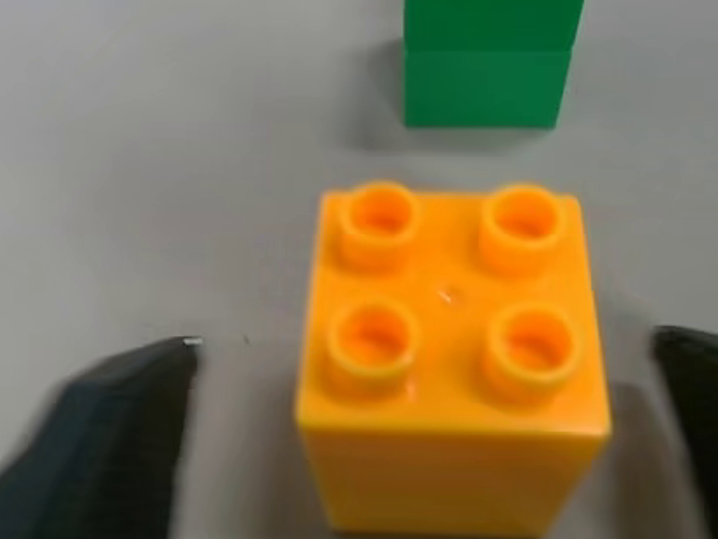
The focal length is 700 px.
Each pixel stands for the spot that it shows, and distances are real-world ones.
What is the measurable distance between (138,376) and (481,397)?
0.038m

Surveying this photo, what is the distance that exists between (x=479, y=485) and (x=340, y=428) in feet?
0.066

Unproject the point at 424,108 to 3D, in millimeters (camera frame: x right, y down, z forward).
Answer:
(13, -31, 135)

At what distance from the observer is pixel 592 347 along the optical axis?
0.075 m

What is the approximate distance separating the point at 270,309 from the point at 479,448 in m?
0.050

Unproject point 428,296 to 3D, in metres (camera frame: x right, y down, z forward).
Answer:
(0.008, 0.003, 0.080)

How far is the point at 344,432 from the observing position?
0.233 feet

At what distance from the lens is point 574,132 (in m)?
0.139

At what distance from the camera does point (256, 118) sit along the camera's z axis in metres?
0.143

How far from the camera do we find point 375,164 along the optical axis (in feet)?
0.444

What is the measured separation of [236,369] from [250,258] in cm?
2.3

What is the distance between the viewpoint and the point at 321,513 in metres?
0.092

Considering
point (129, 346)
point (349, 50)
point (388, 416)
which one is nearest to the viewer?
point (388, 416)

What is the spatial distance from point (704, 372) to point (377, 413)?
0.043 metres

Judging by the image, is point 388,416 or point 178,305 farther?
point 178,305

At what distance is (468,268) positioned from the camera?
0.082 m

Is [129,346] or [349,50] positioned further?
[349,50]

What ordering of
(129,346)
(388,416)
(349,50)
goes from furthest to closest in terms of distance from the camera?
(349,50) → (129,346) → (388,416)

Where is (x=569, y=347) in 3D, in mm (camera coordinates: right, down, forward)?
(22, 8, 70)

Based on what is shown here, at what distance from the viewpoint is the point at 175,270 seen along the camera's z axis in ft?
0.388

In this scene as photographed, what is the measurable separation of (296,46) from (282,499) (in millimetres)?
103

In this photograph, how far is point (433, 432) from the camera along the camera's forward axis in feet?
0.230
